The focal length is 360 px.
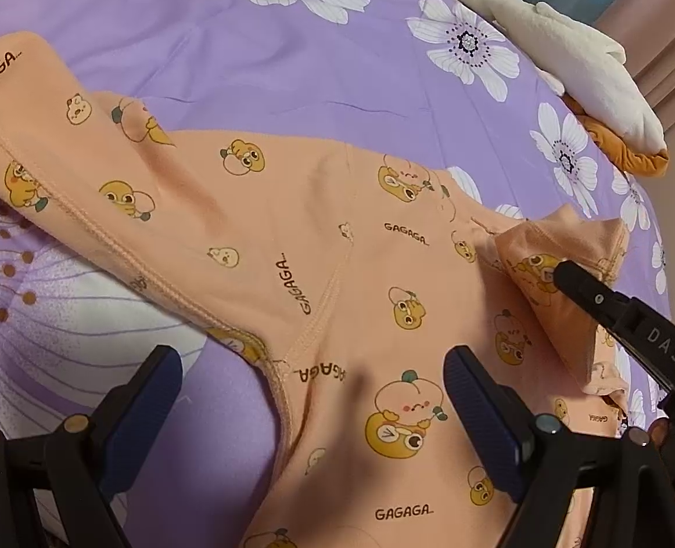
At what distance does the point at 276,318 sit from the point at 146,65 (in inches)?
7.20

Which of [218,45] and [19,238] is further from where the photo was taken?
[218,45]

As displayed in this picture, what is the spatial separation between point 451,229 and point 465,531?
0.652ft

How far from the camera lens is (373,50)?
0.350m

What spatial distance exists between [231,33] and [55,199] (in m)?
0.219

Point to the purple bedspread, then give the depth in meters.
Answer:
(258, 47), 0.241 meters

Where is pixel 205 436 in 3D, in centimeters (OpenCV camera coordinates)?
(-4.8, 6.1, 11.7)

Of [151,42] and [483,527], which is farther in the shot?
[151,42]

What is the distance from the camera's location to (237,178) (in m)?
0.174

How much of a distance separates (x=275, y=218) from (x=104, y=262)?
0.287 ft

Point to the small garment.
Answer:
(258, 245)

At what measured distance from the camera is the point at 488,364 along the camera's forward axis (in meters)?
0.208

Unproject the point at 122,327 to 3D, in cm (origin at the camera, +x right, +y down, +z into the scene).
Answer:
(-8.1, 2.1, 11.6)

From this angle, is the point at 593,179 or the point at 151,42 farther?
the point at 593,179

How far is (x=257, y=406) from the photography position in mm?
132

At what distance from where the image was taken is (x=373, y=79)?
0.309 meters

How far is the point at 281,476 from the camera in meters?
0.121

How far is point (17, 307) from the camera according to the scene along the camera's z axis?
3.77 inches

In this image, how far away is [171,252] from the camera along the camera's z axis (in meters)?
0.118
